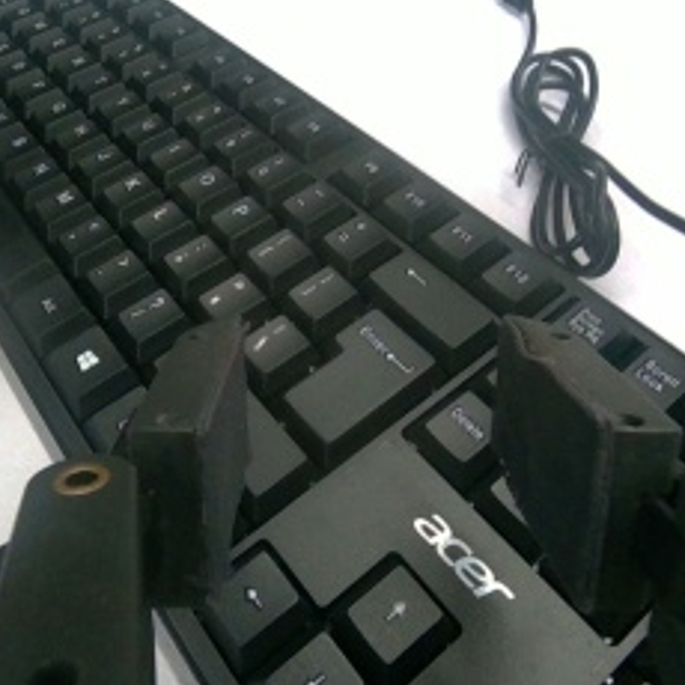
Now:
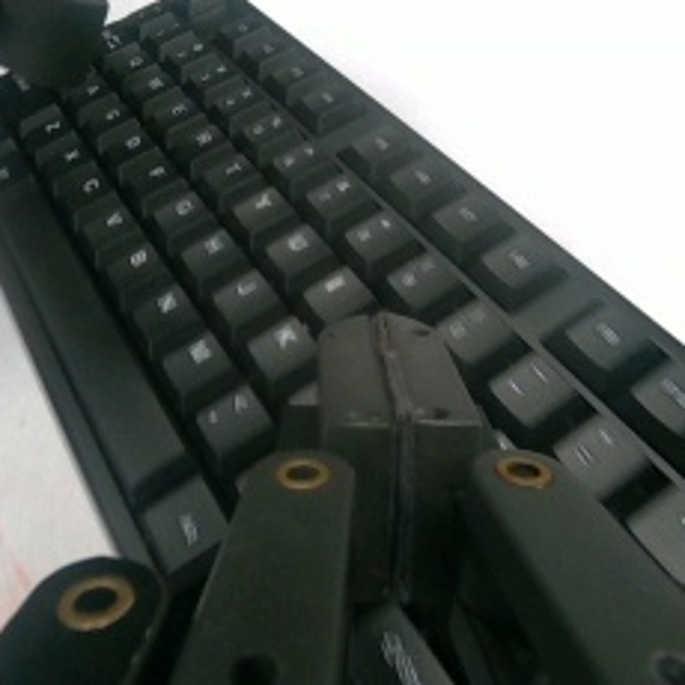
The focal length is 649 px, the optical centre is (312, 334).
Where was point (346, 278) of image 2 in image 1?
[183, 145]
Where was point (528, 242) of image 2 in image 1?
[323, 116]
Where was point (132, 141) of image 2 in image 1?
[18, 65]
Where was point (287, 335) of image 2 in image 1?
[134, 182]
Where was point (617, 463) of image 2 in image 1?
[365, 240]
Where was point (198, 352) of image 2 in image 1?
[63, 199]
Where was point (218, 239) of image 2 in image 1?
[85, 126]
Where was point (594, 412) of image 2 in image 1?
[354, 213]
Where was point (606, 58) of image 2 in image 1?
[413, 14]
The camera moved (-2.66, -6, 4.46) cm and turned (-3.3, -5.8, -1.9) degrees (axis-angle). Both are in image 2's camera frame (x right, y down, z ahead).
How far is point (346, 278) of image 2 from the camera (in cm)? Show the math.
In image 1: (183, 145)
Lens distortion: small
With the camera's turn undone = (183, 145) rotated by (3.3, 5.8, 1.9) degrees = (255, 104)
Parallax in y = 104 − 278 = -174 px
Pixels from centre = 104 − 334 = -230 px
Depth = (focal length × move down − pixels from centre × move ahead) / parallax = (649 × (-6) − (-230) × 4.46) / (-174) = (-3894 − (-1025.8)) / (-174) = -2868.2 / (-174) = 16.5 cm
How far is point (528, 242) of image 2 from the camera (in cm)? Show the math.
In image 1: (323, 116)
Lens distortion: small
With the camera's turn undone = (323, 116) rotated by (3.3, 5.8, 1.9) degrees = (398, 73)
Parallax in y = 73 − 242 = -169 px
Pixels from centre = 73 − 334 = -261 px
Depth = (focal length × move down − pixels from centre × move ahead) / parallax = (649 × (-6) − (-261) × 4.46) / (-169) = (-3894 − (-1164.06)) / (-169) = -2729.94 / (-169) = 16.2 cm
